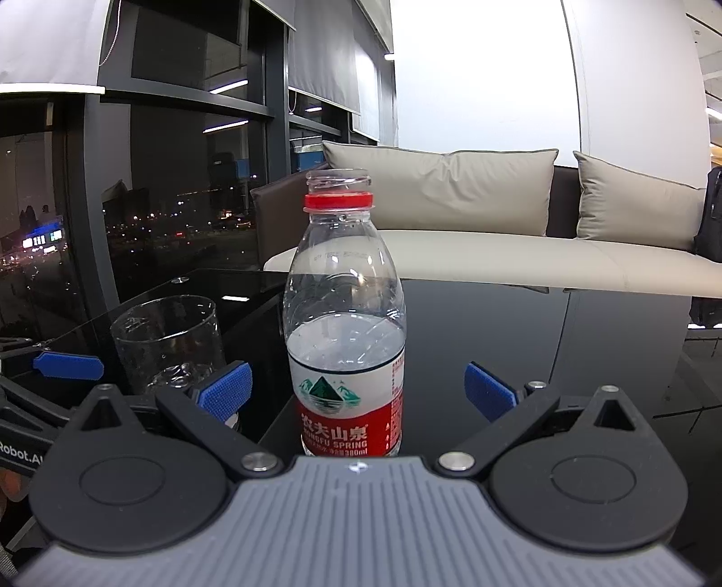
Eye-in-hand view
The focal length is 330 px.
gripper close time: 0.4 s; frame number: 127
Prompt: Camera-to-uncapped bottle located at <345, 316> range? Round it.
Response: Approximately 15 centimeters

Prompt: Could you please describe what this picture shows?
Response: A gripper with blue pads is facing an open, partly filled plastic water bottle on a glossy black table, with a clear glass to the left and a cushioned sofa and dark windows behind.

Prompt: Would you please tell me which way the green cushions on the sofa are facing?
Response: The cushions are beige, not green.

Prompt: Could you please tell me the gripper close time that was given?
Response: The gripper close time given is 0.4 s.

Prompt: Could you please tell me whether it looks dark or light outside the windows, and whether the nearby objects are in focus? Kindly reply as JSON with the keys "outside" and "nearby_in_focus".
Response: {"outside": "dark", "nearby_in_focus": true}

